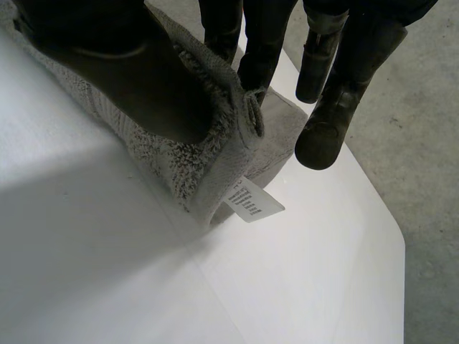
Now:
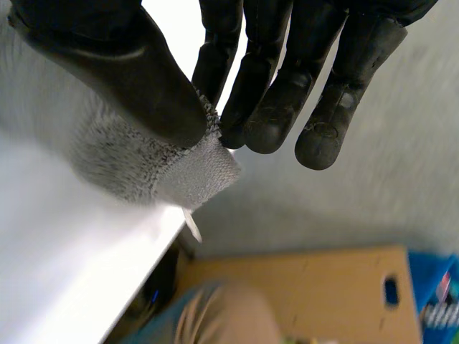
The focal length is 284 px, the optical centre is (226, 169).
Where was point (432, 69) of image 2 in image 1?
out of view
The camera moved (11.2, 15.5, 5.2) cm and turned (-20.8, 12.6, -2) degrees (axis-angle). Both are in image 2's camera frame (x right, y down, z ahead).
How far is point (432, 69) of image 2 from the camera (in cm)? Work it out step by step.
In image 1: out of view, so can't triangulate
Depth ≈ 67.0 cm
